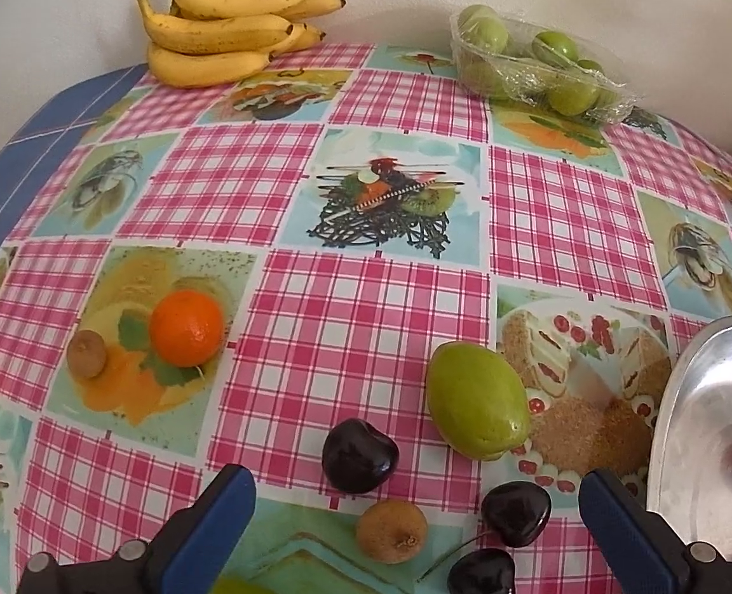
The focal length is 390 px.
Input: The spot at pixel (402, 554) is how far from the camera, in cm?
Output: about 11.5 cm
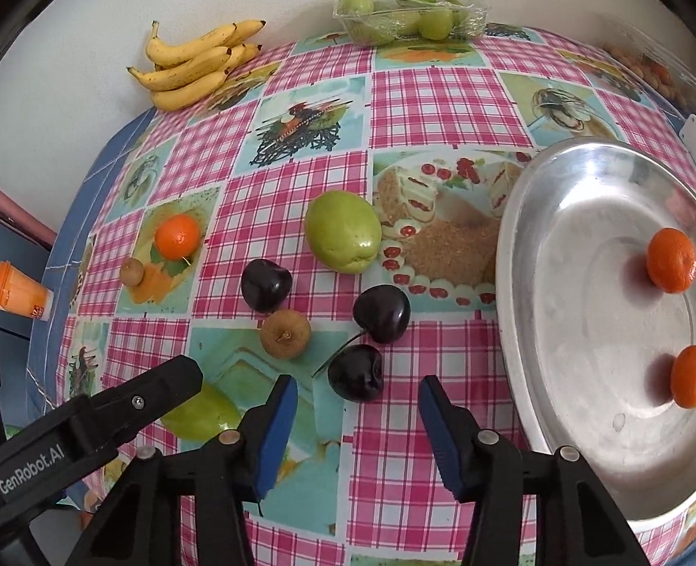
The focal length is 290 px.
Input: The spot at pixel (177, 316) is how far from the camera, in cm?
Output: about 18.7 cm
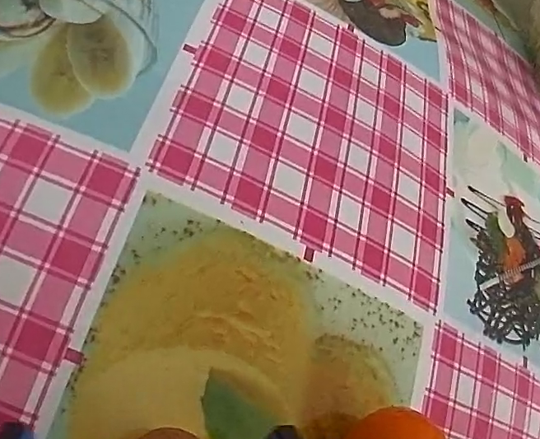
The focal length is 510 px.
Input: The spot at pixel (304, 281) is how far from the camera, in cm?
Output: about 16.4 cm
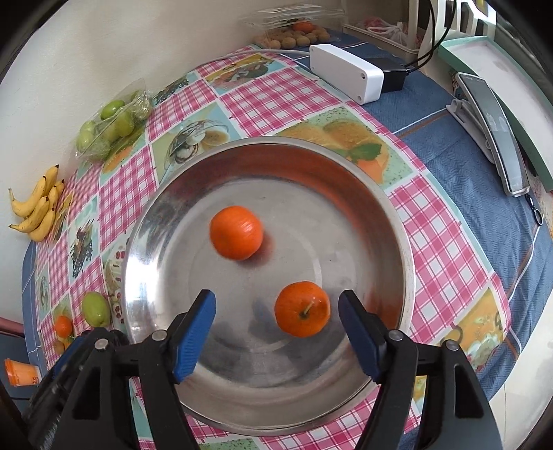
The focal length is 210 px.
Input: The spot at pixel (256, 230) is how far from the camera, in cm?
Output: about 14.3 cm
